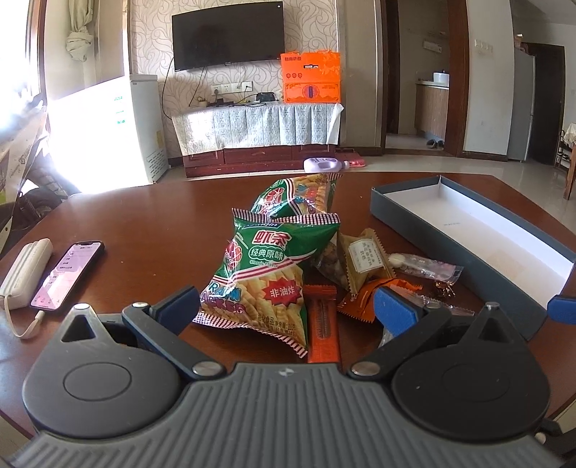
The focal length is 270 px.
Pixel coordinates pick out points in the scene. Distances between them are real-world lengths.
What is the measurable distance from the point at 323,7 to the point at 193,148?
64.50 inches

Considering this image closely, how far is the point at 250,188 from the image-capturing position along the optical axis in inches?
20.45

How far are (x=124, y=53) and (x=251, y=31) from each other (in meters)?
1.17

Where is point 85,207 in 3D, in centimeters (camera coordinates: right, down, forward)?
(-47.0, -4.2, 49.2)

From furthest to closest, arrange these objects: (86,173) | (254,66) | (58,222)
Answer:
(254,66)
(86,173)
(58,222)

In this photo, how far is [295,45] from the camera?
1.89m

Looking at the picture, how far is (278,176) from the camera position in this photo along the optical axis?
568mm

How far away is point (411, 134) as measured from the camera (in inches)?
133.65

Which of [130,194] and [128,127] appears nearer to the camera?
[130,194]

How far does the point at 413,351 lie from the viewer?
6.5cm

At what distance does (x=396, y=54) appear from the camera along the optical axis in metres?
2.92

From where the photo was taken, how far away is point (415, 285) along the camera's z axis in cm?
26.3

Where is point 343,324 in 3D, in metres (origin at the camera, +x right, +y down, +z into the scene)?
(0.051, 0.091, 0.228)

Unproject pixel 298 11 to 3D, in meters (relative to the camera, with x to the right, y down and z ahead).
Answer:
(0.091, -1.796, 1.727)

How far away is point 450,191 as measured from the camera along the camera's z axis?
1.381 feet

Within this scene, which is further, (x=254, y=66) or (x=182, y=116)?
(x=254, y=66)

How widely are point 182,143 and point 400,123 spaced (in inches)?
117.69

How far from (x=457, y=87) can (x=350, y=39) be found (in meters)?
1.30

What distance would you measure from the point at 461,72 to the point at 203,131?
2574 mm

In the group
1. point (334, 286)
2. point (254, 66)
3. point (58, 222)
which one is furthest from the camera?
point (254, 66)

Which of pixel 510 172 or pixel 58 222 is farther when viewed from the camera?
pixel 510 172

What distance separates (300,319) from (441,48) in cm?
432.2

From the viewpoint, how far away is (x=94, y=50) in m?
1.61
